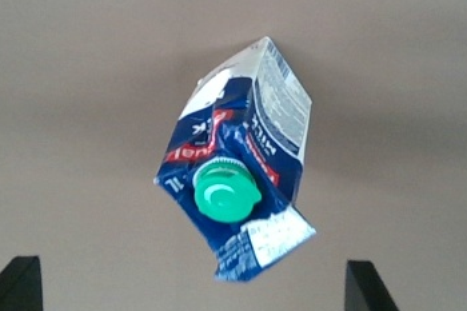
What's the spacing between the jaw tips and the green cap? A rough figure will do.
about 4 in
